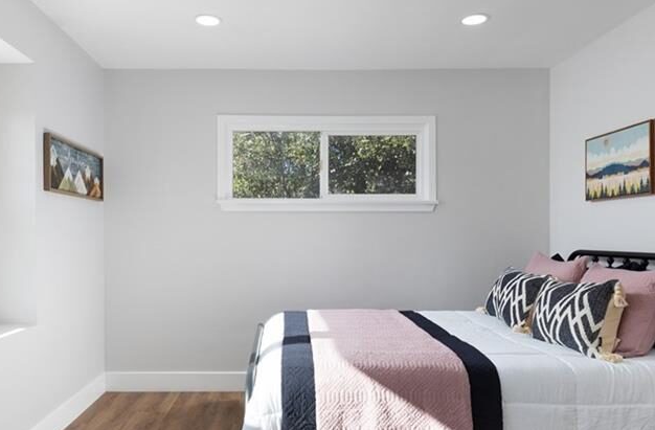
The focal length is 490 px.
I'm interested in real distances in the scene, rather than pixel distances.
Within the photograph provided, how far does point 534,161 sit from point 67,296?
3568 millimetres

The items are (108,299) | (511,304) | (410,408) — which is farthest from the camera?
(108,299)

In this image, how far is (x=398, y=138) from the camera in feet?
13.1

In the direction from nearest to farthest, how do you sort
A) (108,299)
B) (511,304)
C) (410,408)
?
(410,408), (511,304), (108,299)

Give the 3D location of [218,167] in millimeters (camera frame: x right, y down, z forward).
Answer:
(-862, -363, 3770)

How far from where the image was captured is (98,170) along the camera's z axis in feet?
11.6

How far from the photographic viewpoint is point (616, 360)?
2125mm

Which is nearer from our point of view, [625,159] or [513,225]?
[625,159]

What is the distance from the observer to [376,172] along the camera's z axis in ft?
13.0

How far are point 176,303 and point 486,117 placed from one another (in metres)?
2.83

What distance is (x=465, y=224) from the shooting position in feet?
12.8

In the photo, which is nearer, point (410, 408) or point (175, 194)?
point (410, 408)

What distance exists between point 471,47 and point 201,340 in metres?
2.91

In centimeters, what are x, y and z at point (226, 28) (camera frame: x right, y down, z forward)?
(-64, -115, 305)

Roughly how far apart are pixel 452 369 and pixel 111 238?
280cm

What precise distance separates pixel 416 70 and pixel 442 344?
7.79 feet

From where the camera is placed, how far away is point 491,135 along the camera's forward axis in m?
3.96

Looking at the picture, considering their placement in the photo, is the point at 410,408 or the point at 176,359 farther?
the point at 176,359

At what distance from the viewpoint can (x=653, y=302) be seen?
2.26 m

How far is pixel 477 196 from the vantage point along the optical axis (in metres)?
3.93

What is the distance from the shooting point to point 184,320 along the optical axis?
3.70 m

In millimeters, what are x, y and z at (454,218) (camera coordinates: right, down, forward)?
(982, 33, 3909)

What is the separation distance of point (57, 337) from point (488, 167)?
10.9ft
